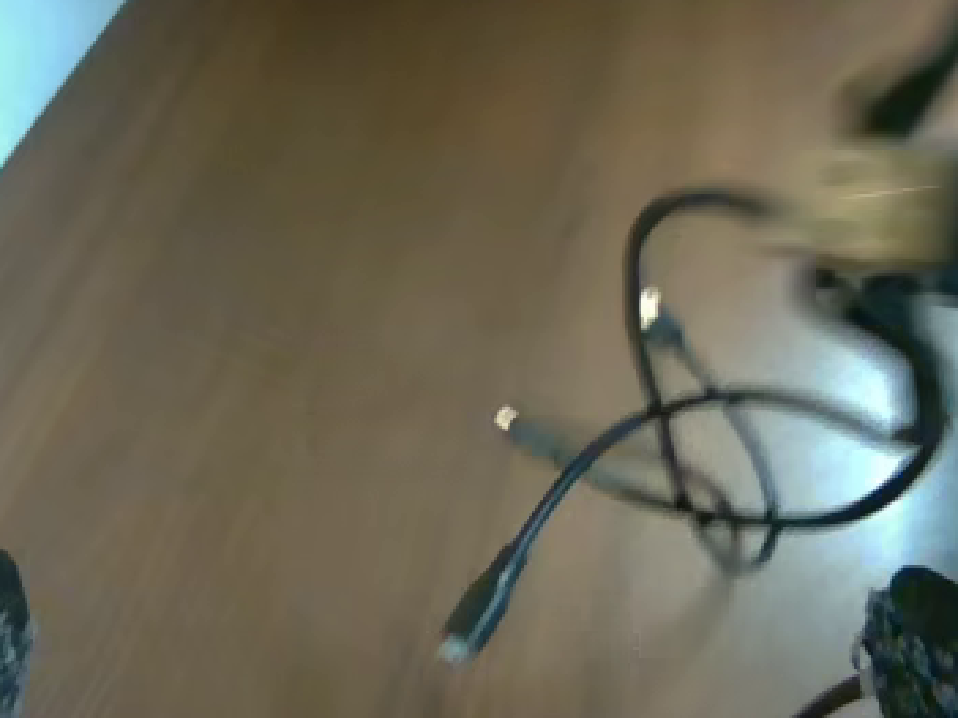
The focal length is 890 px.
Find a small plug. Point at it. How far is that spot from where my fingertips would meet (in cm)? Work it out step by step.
Where the fingertips would meet: pixel (460, 608), depth ≈ 9.5 cm
Small plug: pixel (476, 618), depth ≈ 41.4 cm
Forward = object depth - fingertip depth = 41.4 - 9.5 = 31.9 cm
Right of the fingertips ≈ 0.4 cm
Down from the fingertips ≈ 11.7 cm
Straight-line distance = √(forward² + right² + down²) = √(31.9² + 0.4² + 11.7²) = 34.0 cm
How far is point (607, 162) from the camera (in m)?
0.596
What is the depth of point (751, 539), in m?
0.432
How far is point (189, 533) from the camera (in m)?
0.459
